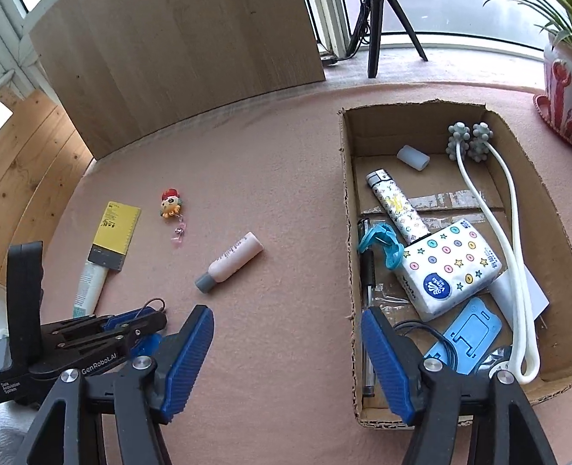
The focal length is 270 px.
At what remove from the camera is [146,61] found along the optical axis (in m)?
0.362

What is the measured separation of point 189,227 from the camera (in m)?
0.295

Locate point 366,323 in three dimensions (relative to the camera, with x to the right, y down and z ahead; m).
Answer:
(0.034, 0.039, 0.106)

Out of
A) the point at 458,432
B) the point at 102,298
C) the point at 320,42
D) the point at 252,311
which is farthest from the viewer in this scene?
the point at 320,42

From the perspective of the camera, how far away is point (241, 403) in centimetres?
18.0

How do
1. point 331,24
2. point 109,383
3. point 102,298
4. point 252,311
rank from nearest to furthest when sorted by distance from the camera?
point 109,383, point 252,311, point 102,298, point 331,24

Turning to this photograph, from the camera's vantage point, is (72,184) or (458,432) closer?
(458,432)

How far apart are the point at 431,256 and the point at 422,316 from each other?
0.042 m

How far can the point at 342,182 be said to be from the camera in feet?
0.879

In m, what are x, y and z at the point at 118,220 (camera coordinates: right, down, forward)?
(-0.226, -0.017, 0.311)

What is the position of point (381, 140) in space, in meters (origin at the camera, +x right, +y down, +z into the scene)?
(0.098, -0.095, 0.252)

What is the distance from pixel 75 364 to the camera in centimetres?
12.0

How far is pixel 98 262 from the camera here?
10.88 inches

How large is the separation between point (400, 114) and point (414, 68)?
0.842ft

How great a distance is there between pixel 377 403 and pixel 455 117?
0.869 ft

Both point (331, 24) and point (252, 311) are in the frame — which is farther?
point (331, 24)

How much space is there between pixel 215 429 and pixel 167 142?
1.429 ft

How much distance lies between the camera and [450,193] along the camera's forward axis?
0.219 meters

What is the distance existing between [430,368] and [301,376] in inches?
5.40

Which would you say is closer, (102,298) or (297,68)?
(102,298)

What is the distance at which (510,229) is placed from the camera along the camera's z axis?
18.4 centimetres

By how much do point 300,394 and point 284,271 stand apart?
0.345 ft

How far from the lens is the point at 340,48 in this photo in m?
0.424
